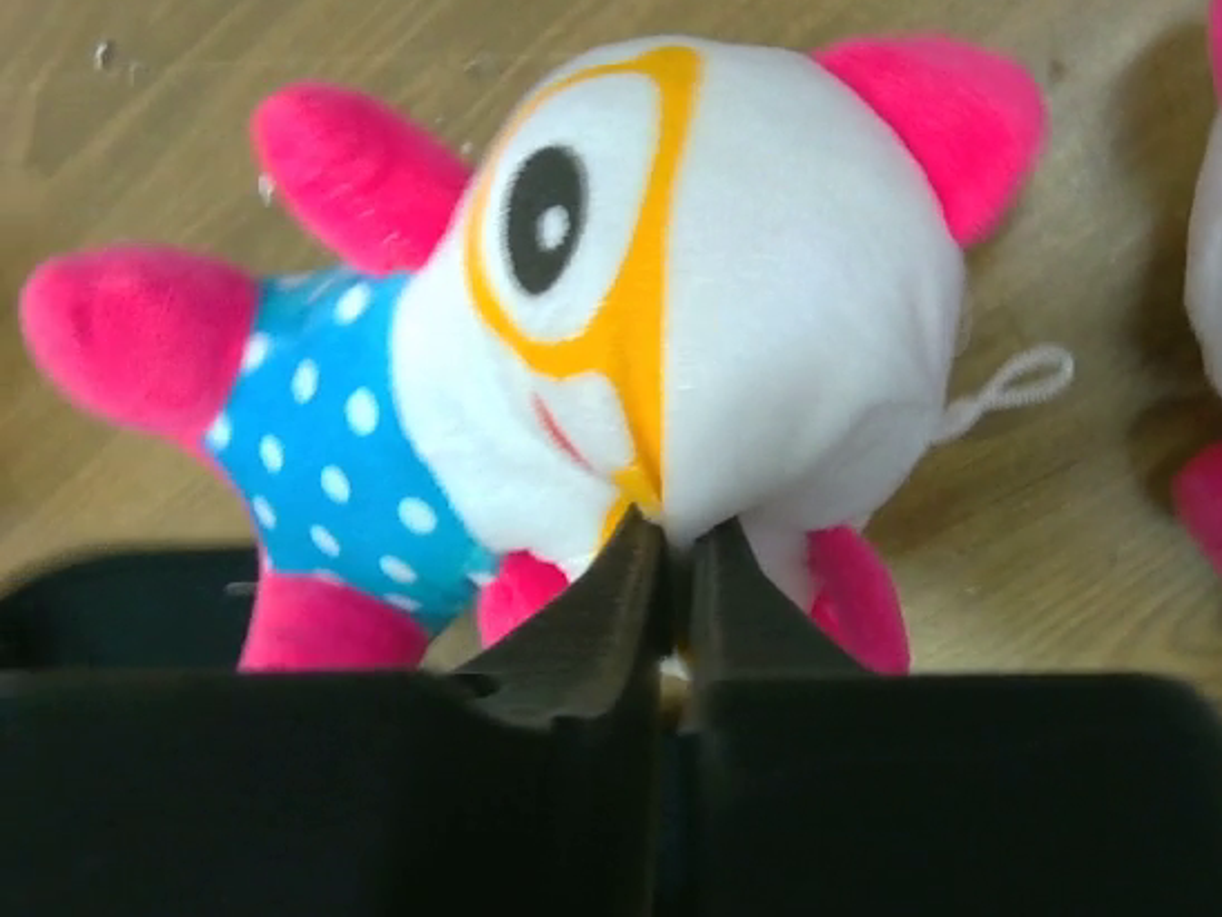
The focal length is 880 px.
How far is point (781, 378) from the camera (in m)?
0.123
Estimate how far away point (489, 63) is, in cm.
21.7
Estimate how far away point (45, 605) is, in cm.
27.0
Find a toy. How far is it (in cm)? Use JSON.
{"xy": [676, 313], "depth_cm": 12.2}
